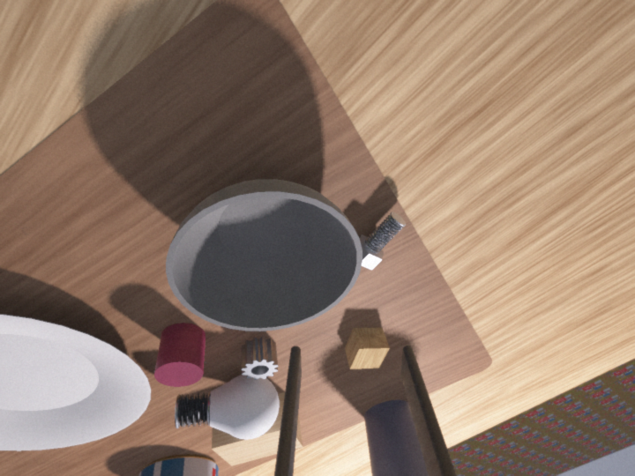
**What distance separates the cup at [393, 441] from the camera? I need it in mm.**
About 376 millimeters.

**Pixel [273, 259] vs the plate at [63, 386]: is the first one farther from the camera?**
No.

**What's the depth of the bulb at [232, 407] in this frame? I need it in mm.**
About 295 millimeters.

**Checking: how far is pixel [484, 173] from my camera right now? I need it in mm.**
About 230 millimeters.

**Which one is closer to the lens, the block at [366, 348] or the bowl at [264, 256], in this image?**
The bowl.

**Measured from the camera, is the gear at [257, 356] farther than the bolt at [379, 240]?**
Yes.

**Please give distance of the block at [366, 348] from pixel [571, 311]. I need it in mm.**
About 203 millimeters.

